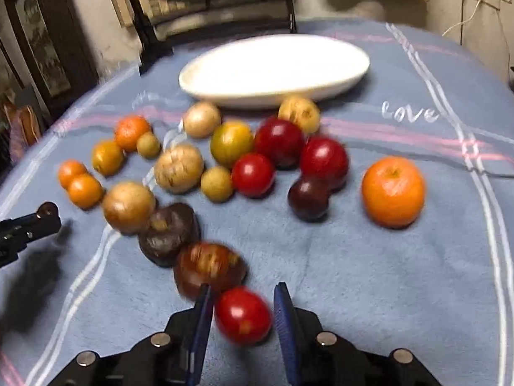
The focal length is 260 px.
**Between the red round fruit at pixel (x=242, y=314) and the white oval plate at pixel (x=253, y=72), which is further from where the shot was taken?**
white oval plate

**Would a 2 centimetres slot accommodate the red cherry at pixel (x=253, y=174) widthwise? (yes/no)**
No.

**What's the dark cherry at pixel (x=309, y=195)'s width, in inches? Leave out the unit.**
1

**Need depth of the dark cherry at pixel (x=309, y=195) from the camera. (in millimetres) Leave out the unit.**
157

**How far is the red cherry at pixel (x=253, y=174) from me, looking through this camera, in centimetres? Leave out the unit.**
18

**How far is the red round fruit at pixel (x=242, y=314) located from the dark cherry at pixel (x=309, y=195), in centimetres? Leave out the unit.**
9

